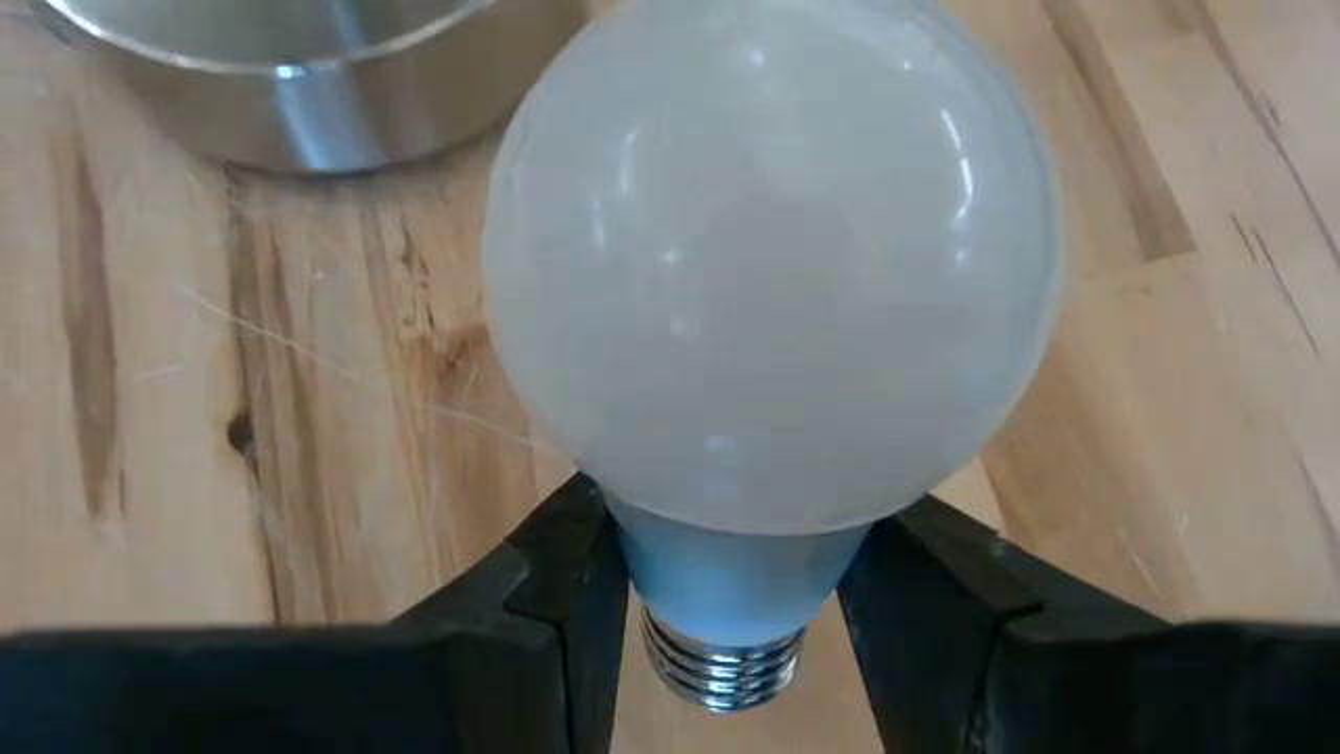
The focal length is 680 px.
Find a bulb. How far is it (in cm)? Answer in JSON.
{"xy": [775, 248], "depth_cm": 5.8}
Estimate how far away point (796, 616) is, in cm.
9.2
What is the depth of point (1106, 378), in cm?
16.4
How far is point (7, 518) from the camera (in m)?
0.15
